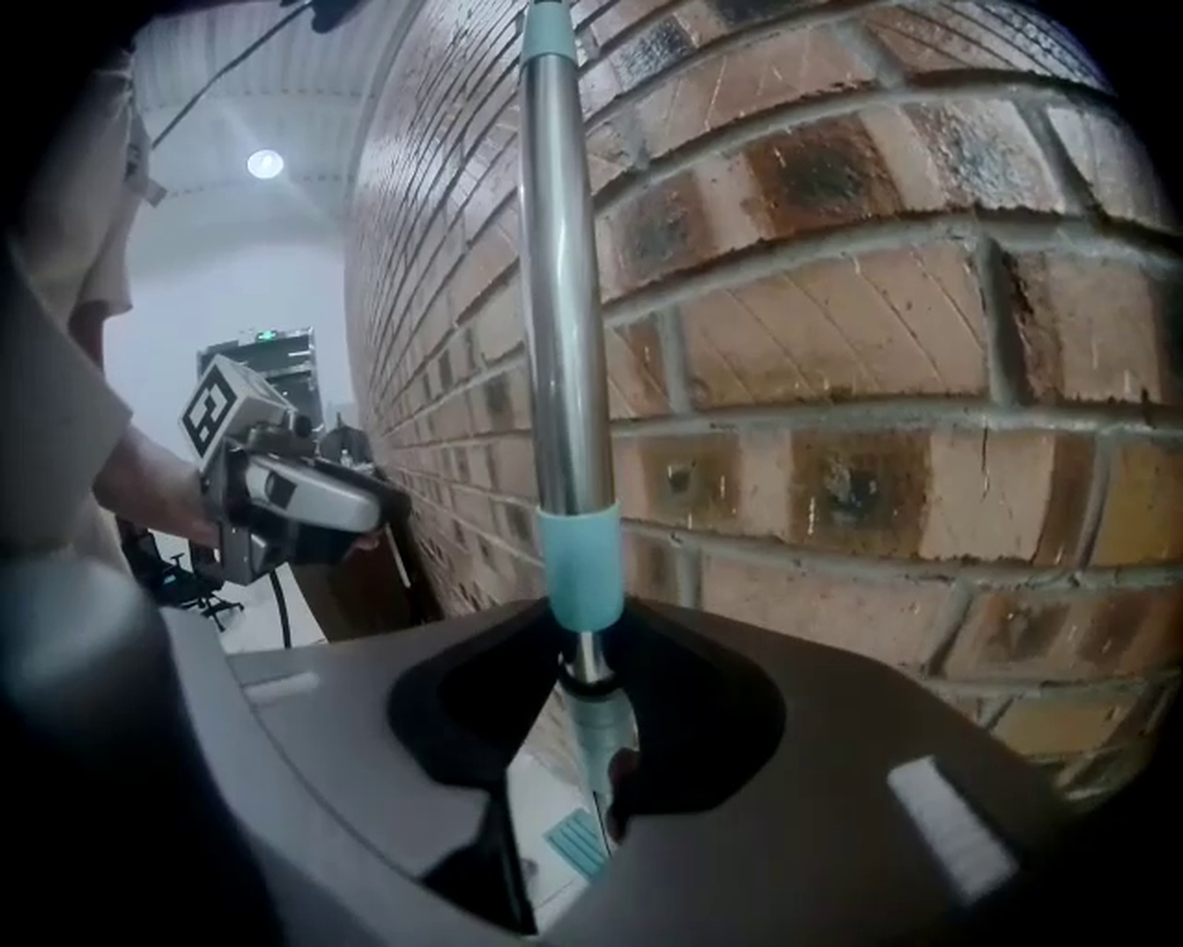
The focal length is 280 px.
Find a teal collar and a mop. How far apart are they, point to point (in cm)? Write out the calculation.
Teal collar: pixel (577, 566), depth ~ 8.1 cm
Mop: pixel (562, 276), depth ~ 6.7 cm
Offset in the image plane ~ 8.2 cm
Depth offset = 8.1 - 6.7 = 1.4 cm
Straight-line distance = sqrt(offset in the image plane**2 + depth offset**2) = sqrt(8.2**2 + 1.4**2) = 8.3 cm
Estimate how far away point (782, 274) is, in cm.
7.9
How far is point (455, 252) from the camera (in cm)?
23.8
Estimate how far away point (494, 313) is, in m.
0.210
